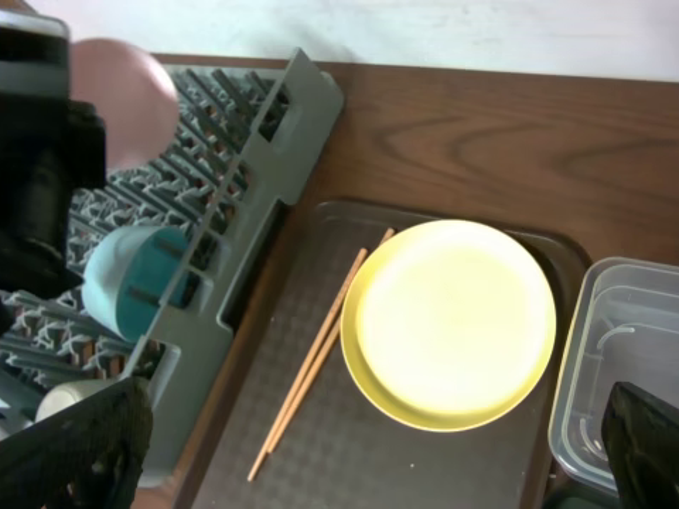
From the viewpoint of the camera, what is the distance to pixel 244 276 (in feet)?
1.602

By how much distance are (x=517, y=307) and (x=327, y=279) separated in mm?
187

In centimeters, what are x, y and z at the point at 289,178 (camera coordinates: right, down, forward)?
(-5.4, -8.4, 51.2)

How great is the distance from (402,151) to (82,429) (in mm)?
461

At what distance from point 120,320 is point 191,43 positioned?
0.483 metres

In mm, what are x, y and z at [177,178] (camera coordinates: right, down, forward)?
(-206, -97, 601)

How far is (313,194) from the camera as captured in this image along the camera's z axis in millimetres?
526

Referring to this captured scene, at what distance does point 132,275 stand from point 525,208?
0.362 metres

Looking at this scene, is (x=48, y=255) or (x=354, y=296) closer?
(x=48, y=255)

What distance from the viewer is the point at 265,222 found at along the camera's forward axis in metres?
0.497

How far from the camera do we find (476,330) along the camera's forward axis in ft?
1.282

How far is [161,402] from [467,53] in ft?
1.543

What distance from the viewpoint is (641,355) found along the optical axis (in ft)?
1.086

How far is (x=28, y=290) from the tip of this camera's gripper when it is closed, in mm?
284

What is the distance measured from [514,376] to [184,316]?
0.972 feet

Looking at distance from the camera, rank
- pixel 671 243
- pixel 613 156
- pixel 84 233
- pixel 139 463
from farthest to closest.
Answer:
1. pixel 84 233
2. pixel 613 156
3. pixel 671 243
4. pixel 139 463

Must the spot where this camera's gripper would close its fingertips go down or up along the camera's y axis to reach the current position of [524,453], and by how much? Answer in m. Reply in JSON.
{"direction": "down", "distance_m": 0.117}

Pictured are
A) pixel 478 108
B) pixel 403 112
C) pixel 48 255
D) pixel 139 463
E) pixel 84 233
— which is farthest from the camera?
pixel 84 233

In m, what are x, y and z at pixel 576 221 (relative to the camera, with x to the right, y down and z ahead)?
(0.212, -0.030, 0.395)

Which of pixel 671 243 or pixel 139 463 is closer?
pixel 139 463

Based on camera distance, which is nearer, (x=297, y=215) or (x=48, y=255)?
(x=48, y=255)

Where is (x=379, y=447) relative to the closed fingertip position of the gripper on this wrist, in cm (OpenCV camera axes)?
(2.8, 12.8, 29.1)

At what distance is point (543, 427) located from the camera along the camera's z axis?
0.340 m

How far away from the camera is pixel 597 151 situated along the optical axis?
412mm

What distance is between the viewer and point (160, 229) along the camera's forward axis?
44.4cm

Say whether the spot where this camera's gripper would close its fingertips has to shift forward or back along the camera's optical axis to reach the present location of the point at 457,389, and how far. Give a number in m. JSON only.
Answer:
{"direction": "forward", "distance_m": 0.283}

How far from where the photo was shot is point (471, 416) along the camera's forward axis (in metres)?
0.362
